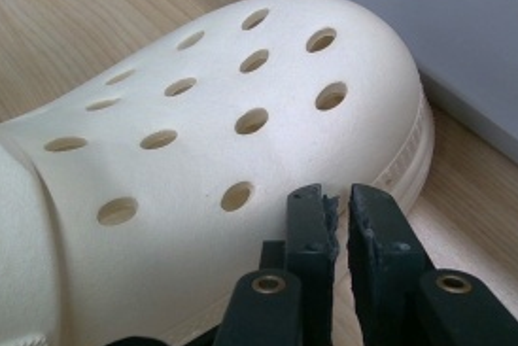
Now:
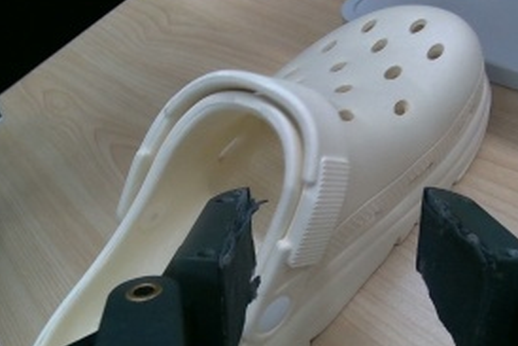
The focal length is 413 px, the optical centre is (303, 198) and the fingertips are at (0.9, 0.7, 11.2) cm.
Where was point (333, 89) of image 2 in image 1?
[142, 138]
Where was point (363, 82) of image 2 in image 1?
[199, 130]
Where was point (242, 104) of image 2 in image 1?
out of view
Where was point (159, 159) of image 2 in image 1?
out of view
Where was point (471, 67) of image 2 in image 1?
[388, 128]
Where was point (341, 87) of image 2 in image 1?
[157, 135]
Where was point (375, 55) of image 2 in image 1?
[241, 79]
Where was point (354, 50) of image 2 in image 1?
[218, 59]
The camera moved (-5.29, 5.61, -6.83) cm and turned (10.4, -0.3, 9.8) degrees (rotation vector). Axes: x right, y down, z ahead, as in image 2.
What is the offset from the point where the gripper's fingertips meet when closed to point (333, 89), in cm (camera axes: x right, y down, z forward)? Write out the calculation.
Match in image 1: (142, 138)
Lens distortion: small
Without the rotation = (142, 138) rotated by (-10.4, 0.3, -9.8) degrees = (144, 241)
Shift in x = 144 − 333 = -189 px
Pixels from centre = 144 − 303 = -159 px
Depth = (focal length × move right − pixels from centre × move ahead) ÷ shift = (413 × (-5.29) − (-159) × (-6.83)) ÷ (-189) = (-2184.77 − 1085.97) ÷ (-189) = -3270.74 ÷ (-189) = 17.3 cm
Right of the camera = (x − centre x) × depth ÷ focal length = (333 − 303) × 17.3 ÷ 413 = 1.3 cm
Down from the camera = (y − centre y) × depth ÷ focal length = (89 − 198) × 17.3 ÷ 413 = -4.6 cm
From the fingertips = (right, down, depth) − fingertips = (1.3, -4.6, 17.3) − (0.9, 0.7, 11.2) = (0.4, -5.3, 6.1) cm
Would closing now pinch that exact spot? no
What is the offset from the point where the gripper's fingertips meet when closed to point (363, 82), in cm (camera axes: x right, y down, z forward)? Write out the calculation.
Match in image 1: (199, 130)
Lens distortion: small
Without the rotation = (199, 130) rotated by (-10.4, 0.3, -9.8) degrees = (199, 223)
Shift in x = 199 − 363 = -164 px
Pixels from centre = 199 − 303 = -104 px
Depth = (focal length × move right − pixels from centre × move ahead) ÷ shift = (413 × (-5.29) − (-104) × (-6.83)) ÷ (-164) = (-2184.77 − 710.32) ÷ (-164) = -2895.09 ÷ (-164) = 17.7 cm
Right of the camera = (x − centre x) × depth ÷ focal length = (363 − 303) × 17.7 ÷ 413 = 2.6 cm
Down from the camera = (y − centre y) × depth ÷ focal length = (82 − 198) × 17.7 ÷ 413 = -5.0 cm
From the fingertips = (right, down, depth) − fingertips = (2.6, -5.0, 17.7) − (0.9, 0.7, 11.2) = (1.7, -5.7, 6.5) cm
Would closing now pinch that exact spot? no
